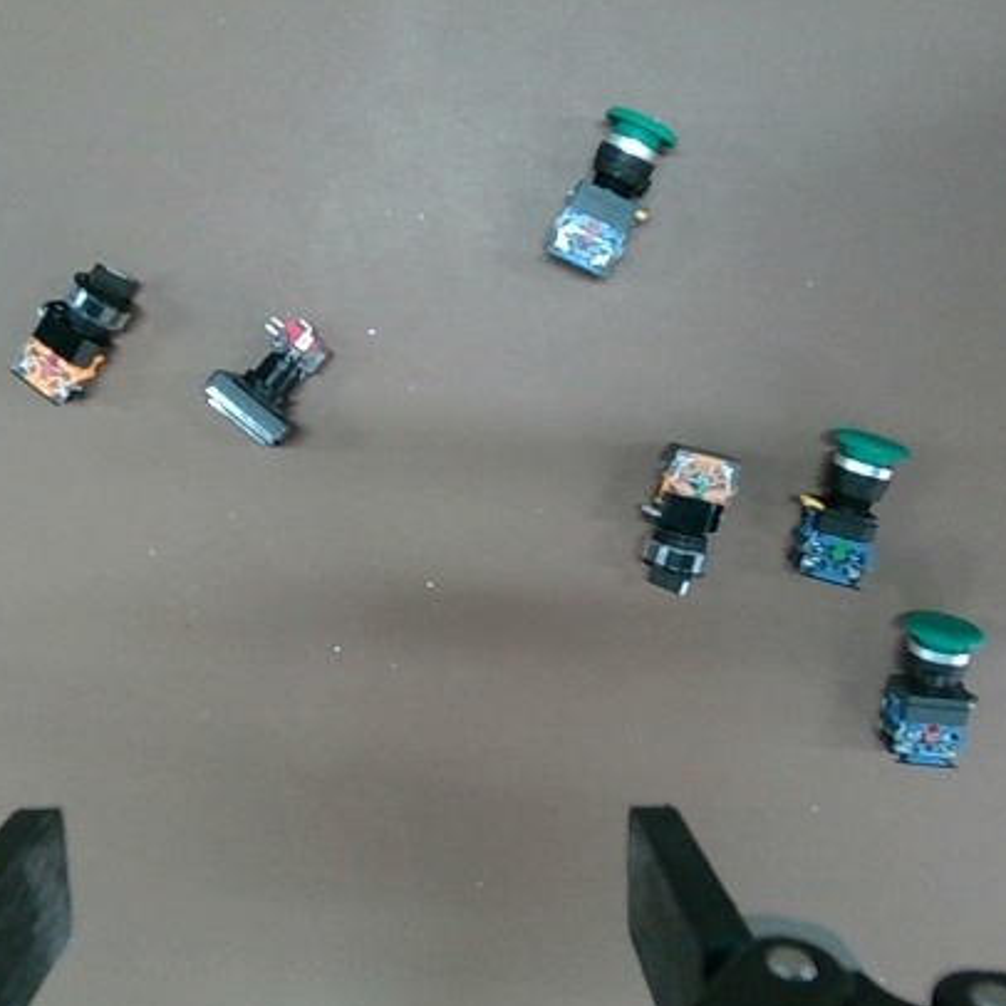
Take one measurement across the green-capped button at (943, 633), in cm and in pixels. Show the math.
Real size ≈ 3.6 cm
Edges: (908, 633), (982, 633)
Size in the image = 982 - 908 = 74 px
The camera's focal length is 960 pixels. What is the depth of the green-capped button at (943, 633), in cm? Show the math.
Depth = focal length · real size / size in the image = 960 · 3.6 / 74 = 46.7 cm
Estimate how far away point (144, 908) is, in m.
0.612
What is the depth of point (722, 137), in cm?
49.0
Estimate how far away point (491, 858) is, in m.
0.580
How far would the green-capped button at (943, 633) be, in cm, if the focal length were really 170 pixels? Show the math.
Depth = focal length · real size / size in the image = 170 · 3.6 / 74 = 8.3 cm
